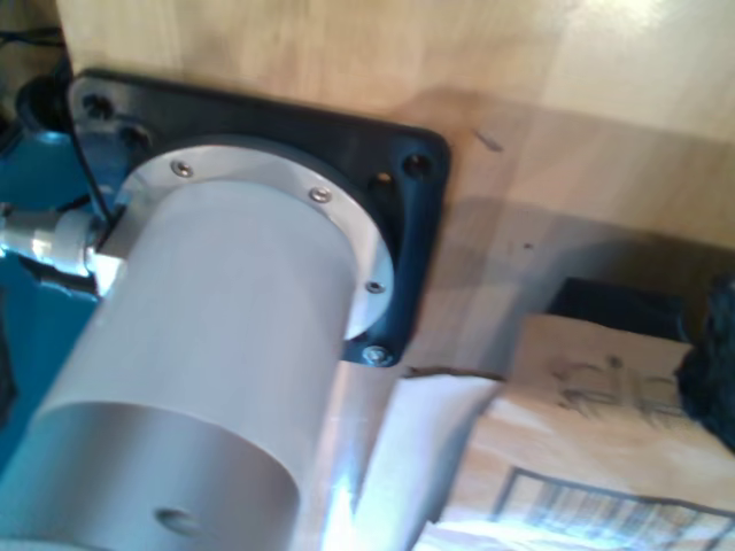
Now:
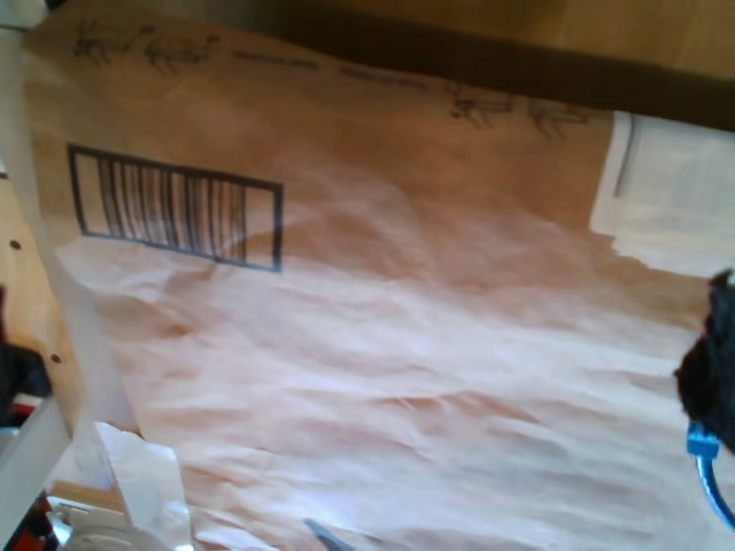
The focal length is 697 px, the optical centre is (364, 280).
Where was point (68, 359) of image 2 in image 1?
hidden
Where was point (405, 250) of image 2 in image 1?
out of view
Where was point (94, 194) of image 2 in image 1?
[524, 502]
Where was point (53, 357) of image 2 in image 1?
hidden
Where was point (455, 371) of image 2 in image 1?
out of view
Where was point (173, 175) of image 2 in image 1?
[631, 501]
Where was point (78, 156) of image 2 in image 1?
[522, 476]
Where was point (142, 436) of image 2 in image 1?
out of view
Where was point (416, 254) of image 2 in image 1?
out of view
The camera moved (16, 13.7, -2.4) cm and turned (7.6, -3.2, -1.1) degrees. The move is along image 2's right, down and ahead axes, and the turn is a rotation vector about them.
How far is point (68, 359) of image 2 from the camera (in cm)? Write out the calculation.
In image 1: hidden, so can't triangulate
Estimated depth ≈ 49.5 cm
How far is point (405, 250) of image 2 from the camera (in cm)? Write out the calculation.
In image 1: out of view, so can't triangulate
Estimated depth ≈ 23.8 cm
